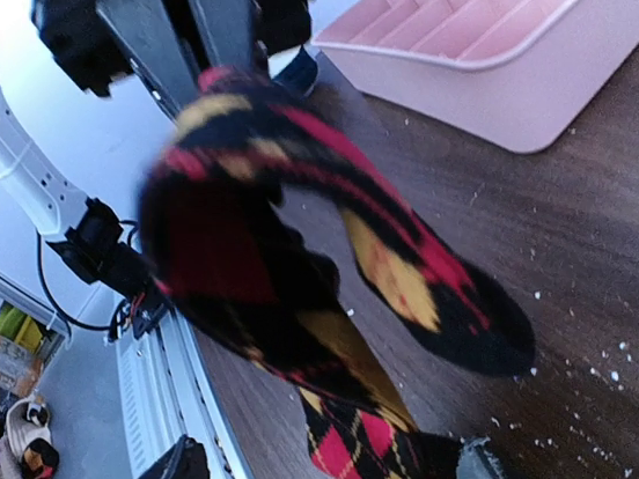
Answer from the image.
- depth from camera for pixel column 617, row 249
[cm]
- 16.4 centimeters
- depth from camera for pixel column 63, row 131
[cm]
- 56.2 centimeters
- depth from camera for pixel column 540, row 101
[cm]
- 20.0 centimeters
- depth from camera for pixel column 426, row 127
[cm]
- 32.8 centimeters
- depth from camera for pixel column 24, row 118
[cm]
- 52.1 centimeters
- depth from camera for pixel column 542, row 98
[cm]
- 19.9 centimeters
